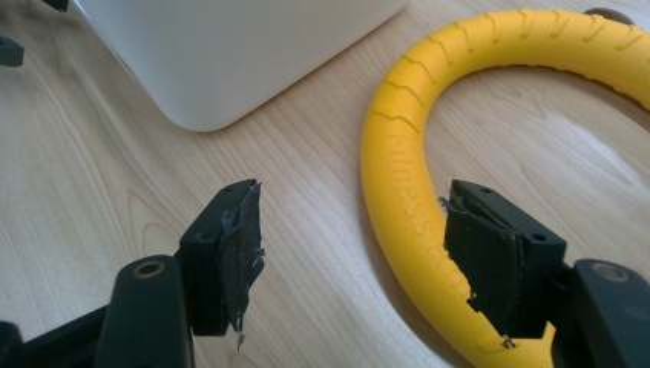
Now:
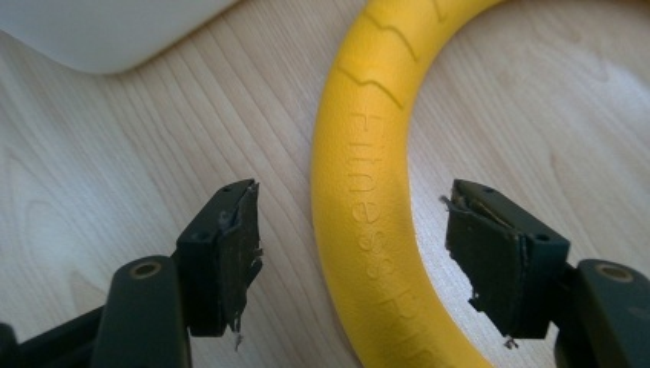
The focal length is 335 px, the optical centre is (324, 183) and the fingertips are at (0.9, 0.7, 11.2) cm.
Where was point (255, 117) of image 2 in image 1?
[311, 156]
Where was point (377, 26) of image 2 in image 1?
[395, 87]
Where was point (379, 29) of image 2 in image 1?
[397, 88]
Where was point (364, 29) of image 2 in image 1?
[387, 89]
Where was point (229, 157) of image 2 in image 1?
[295, 183]
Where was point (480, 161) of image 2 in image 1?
[474, 174]
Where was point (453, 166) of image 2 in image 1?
[455, 177]
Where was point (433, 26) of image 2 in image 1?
[428, 86]
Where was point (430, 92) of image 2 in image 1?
[429, 131]
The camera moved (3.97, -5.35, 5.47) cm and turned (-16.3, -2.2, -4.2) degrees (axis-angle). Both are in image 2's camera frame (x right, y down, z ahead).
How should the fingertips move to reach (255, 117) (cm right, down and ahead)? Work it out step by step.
Match in image 1: (311, 156)
Lens distortion: small
Corrected for the turn = (311, 156) rotated by (16.3, 2.2, 4.2) degrees = (329, 55)
Parallax in x = 329 - 255 = 74 px
Pixels from centre = 329 - 324 = 5 px
Depth = (focal length × move right - pixels from centre × move ahead) / parallax = (335 × 3.97 - 5 × 5.47) / 74 = (1329.95 - 27.35) / 74 = 1302.6 / 74 = 17.6 cm
Right of the camera = (x - centre x) × depth / focal length = (255 - 324) × 17.6 / 335 = -3.6 cm
Down from the camera = (y - centre y) × depth / focal length = (117 - 183) × 17.6 / 335 = -3.5 cm
From the fingertips = (right, down, depth) - fingertips = (-3.6, -3.5, 17.6) - (0.9, 0.7, 11.2) = (-4.5, -4.2, 6.4) cm
Between the fingers? no
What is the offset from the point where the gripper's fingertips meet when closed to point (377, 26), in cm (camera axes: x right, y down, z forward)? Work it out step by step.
Match in image 1: (395, 87)
Lens distortion: small
Corrected for the turn = (395, 87) rotated by (16.3, 2.2, 4.2) degrees = (431, -23)
Parallax in x = 431 - 377 = 54 px
Pixels from centre = 431 - 324 = 107 px
Depth = (focal length × move right - pixels from centre × move ahead) / parallax = (335 × 3.97 - 107 × 5.47) / 54 = (1329.95 - 585.29) / 54 = 744.66 / 54 = 13.8 cm
Right of the camera = (x - centre x) × depth / focal length = (377 - 324) × 13.8 / 335 = 2.2 cm
Down from the camera = (y - centre y) × depth / focal length = (26 - 183) × 13.8 / 335 = -6.5 cm
From the fingertips = (right, down, depth) - fingertips = (2.2, -6.5, 13.8) - (0.9, 0.7, 11.2) = (1.3, -7.2, 2.6) cm
Between the fingers? no
